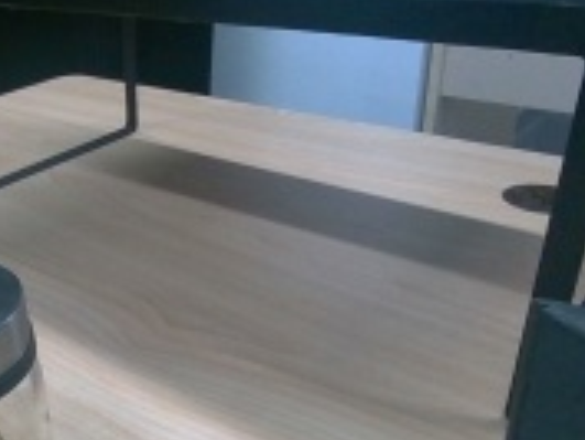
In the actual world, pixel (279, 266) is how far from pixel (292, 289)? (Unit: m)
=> I'd say 0.033 m.
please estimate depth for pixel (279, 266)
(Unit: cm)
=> That's 51.4 cm.
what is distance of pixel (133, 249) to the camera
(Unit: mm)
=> About 531 mm from the camera.
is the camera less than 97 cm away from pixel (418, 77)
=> no
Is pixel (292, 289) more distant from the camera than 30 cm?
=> yes
